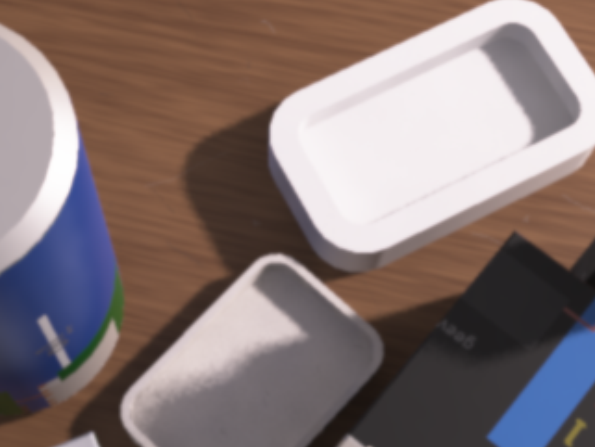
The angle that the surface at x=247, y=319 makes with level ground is 0 deg.
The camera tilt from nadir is 21 deg.
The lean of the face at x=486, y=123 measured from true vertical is 90 deg.
